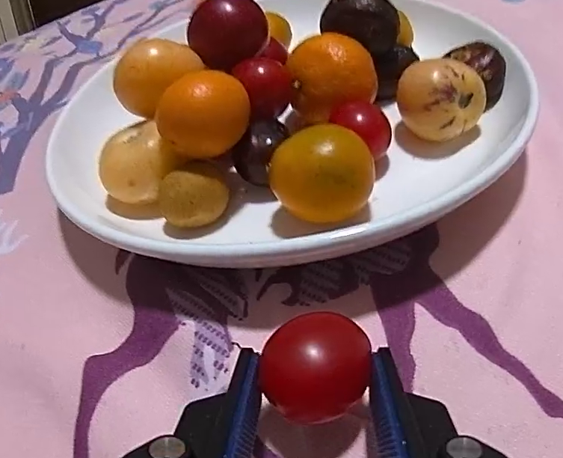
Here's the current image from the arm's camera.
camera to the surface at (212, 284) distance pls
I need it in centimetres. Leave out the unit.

17.5

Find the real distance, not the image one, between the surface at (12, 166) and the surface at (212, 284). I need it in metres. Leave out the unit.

0.201

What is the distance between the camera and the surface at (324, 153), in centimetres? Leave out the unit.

16.0

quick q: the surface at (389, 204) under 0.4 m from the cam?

yes

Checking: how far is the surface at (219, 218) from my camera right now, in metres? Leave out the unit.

0.193

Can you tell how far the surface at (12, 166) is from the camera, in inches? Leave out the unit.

10.9

